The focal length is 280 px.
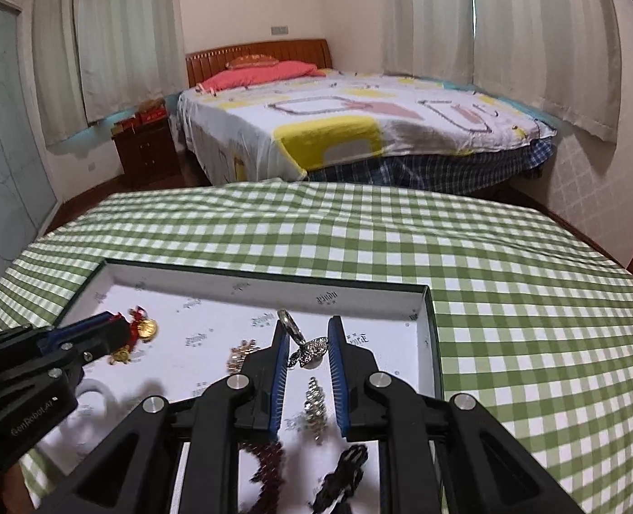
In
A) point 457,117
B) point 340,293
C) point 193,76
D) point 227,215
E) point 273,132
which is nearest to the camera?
point 340,293

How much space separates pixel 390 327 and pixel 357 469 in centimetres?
11.3

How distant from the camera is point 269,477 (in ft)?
0.379

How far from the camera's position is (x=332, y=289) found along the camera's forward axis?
210mm

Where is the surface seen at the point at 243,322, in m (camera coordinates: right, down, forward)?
(-0.060, 0.054, 0.218)

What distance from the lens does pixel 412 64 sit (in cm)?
146.3

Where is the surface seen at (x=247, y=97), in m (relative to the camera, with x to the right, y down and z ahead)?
(-0.266, -0.630, 0.939)

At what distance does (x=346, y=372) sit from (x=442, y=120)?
2.604ft

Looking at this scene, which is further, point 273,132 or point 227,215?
point 273,132

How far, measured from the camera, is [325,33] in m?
2.095

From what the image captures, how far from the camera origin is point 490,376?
16.5 centimetres

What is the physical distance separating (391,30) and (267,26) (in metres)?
1.171

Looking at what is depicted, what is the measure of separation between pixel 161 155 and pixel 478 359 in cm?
220.2

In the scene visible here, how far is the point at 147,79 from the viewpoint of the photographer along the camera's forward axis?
1.564 meters

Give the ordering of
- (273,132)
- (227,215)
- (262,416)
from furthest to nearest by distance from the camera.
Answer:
(273,132) > (227,215) > (262,416)

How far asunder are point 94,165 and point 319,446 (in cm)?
263.0

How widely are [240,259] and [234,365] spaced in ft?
0.416

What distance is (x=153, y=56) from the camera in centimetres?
147.0

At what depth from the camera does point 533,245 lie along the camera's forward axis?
30.4cm

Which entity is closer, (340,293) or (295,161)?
(340,293)

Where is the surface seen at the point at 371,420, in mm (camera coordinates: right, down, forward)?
(14, 42, 61)

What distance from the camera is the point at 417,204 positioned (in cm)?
39.3

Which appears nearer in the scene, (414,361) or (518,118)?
(414,361)
